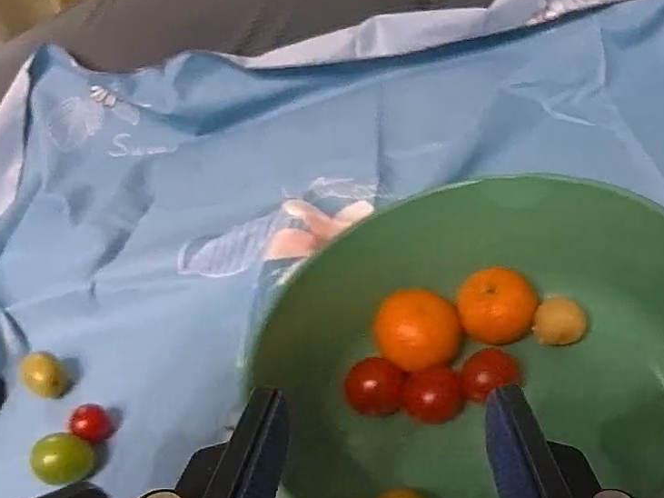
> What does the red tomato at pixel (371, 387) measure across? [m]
0.029
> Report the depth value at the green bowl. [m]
0.240
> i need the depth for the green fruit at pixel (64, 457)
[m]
0.286
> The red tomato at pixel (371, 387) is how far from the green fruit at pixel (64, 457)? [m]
0.201
